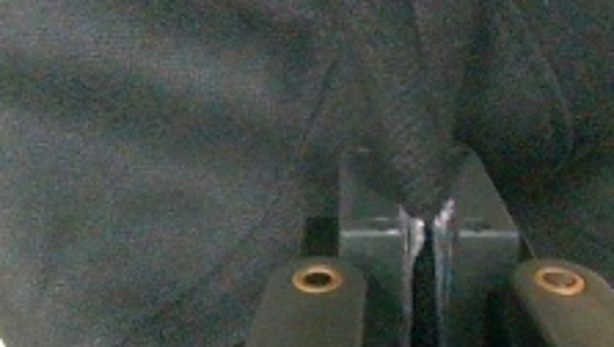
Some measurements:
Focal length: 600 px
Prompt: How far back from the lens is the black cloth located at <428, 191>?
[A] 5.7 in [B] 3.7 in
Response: B

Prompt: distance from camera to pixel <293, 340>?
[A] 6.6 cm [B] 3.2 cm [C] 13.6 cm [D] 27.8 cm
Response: A

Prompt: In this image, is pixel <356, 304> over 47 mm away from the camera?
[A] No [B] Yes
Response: B

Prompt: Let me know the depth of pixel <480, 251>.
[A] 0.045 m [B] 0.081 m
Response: B

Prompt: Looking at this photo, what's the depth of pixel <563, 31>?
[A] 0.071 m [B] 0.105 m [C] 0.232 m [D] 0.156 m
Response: D

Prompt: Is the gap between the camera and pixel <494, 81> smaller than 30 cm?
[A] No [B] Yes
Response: B

